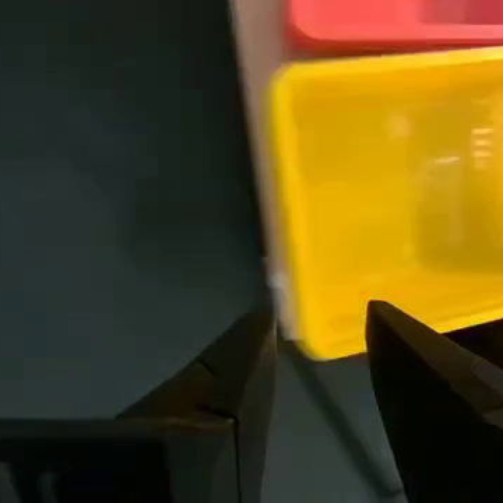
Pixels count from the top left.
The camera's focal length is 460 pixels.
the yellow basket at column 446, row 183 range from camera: 30.4 cm
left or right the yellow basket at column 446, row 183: right
